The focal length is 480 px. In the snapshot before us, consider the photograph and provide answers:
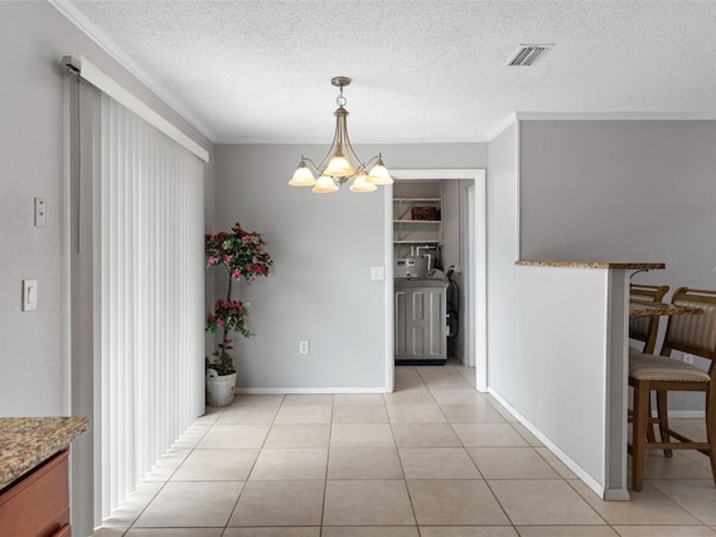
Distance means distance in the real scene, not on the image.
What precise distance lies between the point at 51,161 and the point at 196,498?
175cm

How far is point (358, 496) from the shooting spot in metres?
2.48

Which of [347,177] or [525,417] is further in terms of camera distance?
[525,417]

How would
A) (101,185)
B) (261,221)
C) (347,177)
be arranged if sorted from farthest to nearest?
(261,221)
(347,177)
(101,185)

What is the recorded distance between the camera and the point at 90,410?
2.10m

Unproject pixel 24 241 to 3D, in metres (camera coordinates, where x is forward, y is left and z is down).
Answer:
(1.73, 1.21, -0.10)

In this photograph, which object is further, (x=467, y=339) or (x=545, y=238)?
(x=467, y=339)

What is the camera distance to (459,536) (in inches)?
83.6

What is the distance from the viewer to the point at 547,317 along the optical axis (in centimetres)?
310

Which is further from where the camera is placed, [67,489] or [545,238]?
[545,238]

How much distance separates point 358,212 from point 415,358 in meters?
2.08

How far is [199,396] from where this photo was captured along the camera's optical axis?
12.1ft

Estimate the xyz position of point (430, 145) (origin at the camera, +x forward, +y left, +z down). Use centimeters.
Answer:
(439, -66, -112)

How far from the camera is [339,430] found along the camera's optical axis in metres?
3.44

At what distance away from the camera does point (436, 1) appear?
207 cm

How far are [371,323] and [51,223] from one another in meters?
2.92

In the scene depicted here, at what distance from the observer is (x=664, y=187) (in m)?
3.77

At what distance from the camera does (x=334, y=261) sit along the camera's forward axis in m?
4.36

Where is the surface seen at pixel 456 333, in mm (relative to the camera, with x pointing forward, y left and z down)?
(6040, -1239, 813)

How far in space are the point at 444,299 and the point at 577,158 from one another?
7.46ft

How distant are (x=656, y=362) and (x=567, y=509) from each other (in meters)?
0.92

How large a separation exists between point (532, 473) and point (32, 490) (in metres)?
2.56

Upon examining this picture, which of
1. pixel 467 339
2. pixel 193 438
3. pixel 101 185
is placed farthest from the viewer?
pixel 467 339
